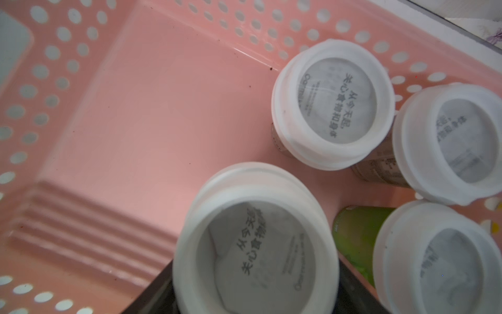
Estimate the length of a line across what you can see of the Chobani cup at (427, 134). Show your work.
Actual size: about 6.4 cm
Edges: (427, 88), (427, 198)
Size in the image = 198 - 88 = 110 px
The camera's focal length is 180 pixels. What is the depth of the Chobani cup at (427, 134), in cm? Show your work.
Distance from the camera = focal length * actual size / size in the image = 180 * 6.4 / 110 = 10.5 cm
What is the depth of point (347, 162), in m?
0.10
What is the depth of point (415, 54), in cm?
11.6
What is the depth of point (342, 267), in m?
0.08
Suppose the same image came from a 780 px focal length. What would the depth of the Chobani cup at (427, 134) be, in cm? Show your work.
Distance from the camera = focal length * actual size / size in the image = 780 * 6.4 / 110 = 45.4 cm
